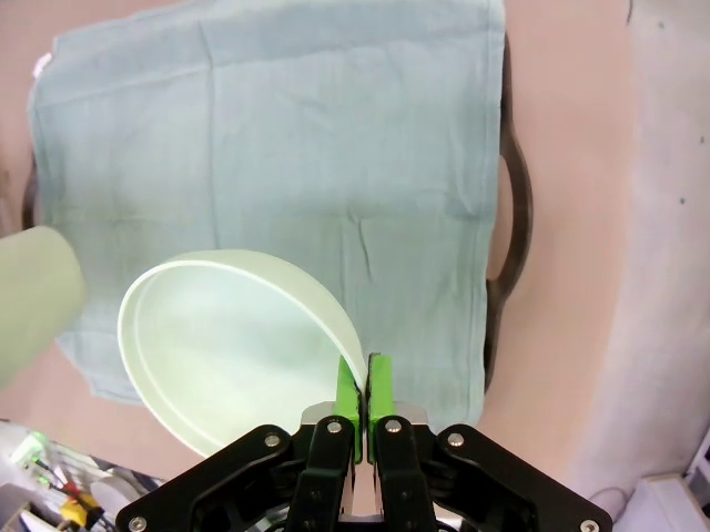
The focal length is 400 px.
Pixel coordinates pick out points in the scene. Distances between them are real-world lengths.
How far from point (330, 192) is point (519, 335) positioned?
17.8 centimetres

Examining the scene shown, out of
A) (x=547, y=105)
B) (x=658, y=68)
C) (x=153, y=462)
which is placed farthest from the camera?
(x=658, y=68)

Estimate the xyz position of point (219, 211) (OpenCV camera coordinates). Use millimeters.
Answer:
(-101, -46, 286)

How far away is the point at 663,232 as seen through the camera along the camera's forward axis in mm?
1087

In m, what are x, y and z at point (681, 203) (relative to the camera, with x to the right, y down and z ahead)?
(1.116, -0.240, 1.047)

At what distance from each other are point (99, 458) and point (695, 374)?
1.913 m

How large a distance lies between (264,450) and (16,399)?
0.577 meters

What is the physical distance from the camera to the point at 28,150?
0.979ft

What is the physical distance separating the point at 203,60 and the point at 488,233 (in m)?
0.235

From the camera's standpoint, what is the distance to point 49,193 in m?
0.287

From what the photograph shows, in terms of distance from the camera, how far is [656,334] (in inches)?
46.83

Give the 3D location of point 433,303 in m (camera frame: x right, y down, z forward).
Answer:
(0.055, 0.021, 0.281)

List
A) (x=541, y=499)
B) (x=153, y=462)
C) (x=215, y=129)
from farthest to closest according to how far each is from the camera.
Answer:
(x=153, y=462) → (x=215, y=129) → (x=541, y=499)

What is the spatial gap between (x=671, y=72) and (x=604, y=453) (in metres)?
1.497

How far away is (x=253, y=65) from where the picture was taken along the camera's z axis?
0.248m

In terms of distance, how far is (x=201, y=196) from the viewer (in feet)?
0.932

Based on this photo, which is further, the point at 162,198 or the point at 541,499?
the point at 162,198

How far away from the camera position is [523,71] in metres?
0.239

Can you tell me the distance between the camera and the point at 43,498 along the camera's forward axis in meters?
0.741

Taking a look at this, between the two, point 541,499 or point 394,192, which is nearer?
point 541,499

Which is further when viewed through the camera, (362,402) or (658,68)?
(658,68)

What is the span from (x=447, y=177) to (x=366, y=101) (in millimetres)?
74

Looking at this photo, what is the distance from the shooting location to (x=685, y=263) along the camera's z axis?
110.1 cm
